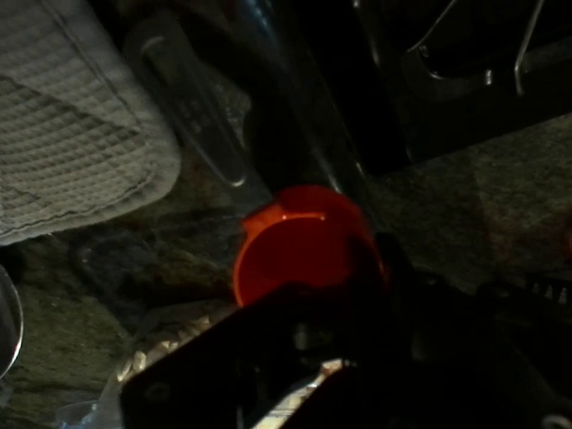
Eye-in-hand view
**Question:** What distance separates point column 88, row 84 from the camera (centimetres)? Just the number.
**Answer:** 13.9

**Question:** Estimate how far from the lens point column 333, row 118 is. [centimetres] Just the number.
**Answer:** 17.7

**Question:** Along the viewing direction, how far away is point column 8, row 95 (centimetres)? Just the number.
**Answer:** 14.4

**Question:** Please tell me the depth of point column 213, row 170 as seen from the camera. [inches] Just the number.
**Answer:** 6.4

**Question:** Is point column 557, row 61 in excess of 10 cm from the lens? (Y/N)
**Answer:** Y.

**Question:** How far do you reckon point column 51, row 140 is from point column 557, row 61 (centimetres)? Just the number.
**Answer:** 29.8

